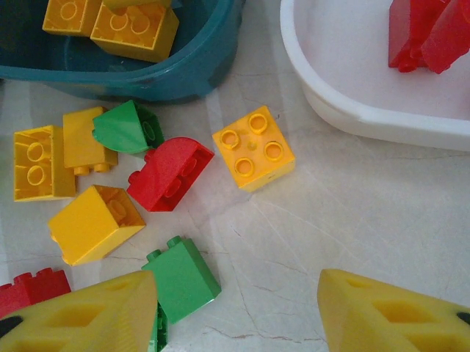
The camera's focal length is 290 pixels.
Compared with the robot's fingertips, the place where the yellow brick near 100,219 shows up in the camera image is higher.
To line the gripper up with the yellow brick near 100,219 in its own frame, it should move 8 centimeters left and 2 centimeters down.
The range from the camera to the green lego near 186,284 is 17 centimeters.
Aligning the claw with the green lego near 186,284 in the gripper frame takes 3 centimeters left and 6 centimeters down.
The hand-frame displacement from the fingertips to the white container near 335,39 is 6 centimeters right, 7 centimeters up and 13 centimeters forward.
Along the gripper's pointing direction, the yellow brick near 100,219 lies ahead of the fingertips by 7 centimeters.
